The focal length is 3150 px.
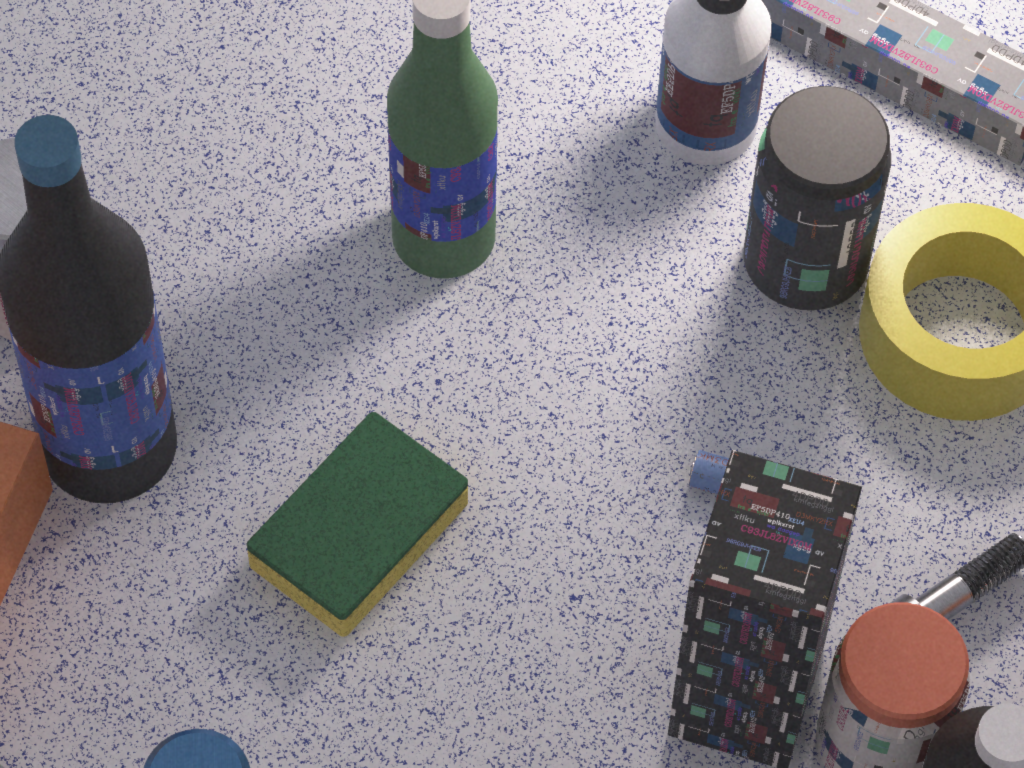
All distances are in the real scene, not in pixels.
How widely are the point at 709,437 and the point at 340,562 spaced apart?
0.224 m

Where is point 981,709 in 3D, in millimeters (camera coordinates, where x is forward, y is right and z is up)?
(1556, 232, -161)

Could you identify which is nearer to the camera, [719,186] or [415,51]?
[415,51]

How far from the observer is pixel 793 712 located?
5.234 ft

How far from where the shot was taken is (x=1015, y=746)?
150.2 cm

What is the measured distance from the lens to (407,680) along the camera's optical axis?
168.3 cm

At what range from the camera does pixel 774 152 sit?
1696 millimetres

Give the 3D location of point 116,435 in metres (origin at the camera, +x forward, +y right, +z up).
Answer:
(1.669, -0.209, -0.027)

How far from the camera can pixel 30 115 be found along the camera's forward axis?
1858mm

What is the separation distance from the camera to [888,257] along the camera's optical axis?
176.1cm

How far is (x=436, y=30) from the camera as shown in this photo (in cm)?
162.1

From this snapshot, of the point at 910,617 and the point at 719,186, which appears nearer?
the point at 910,617

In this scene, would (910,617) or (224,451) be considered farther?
(224,451)

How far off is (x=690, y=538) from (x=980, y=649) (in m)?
0.168

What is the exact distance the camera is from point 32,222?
5.033 ft

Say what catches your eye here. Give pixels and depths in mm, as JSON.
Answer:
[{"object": "sponge", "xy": [358, 523], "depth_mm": 1697}, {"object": "jar", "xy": [891, 688], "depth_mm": 1568}]

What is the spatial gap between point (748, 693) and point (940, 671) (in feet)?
0.319

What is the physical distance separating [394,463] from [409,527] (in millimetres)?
40
